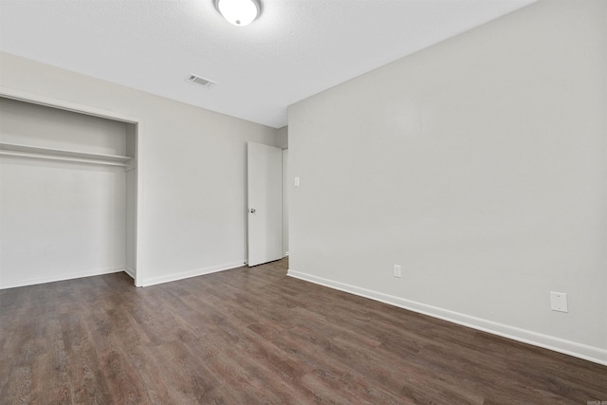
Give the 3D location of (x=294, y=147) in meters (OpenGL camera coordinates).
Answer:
(-0.14, 0.83, -3.79)

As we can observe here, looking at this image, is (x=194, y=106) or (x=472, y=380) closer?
(x=472, y=380)

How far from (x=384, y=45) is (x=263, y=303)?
290cm

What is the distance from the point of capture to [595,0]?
1691mm

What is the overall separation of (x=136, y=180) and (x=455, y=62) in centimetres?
391

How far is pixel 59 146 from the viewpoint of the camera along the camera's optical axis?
3.42 metres

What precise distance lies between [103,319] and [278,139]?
3800 millimetres

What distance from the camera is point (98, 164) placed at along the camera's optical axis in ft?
12.3

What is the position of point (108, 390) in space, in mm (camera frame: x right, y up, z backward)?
(-1117, -1076, -1440)

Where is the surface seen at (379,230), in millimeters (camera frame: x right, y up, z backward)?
(849, -317, -2797)

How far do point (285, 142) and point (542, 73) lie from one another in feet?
12.1

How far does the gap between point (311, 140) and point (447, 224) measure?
2.02 metres

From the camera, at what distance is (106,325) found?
87.4 inches

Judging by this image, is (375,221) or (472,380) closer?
(472,380)

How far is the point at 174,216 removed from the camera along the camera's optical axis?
144 inches

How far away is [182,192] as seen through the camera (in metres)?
3.74

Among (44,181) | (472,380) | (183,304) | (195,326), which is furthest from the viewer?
(44,181)

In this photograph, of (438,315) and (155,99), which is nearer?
(438,315)

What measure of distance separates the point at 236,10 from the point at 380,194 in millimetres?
2123

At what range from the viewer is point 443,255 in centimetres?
233

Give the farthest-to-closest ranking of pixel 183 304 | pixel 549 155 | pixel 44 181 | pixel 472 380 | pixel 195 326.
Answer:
pixel 44 181, pixel 183 304, pixel 195 326, pixel 549 155, pixel 472 380

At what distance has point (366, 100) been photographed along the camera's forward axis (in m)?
2.94

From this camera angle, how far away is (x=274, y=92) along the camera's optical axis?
11.2 ft
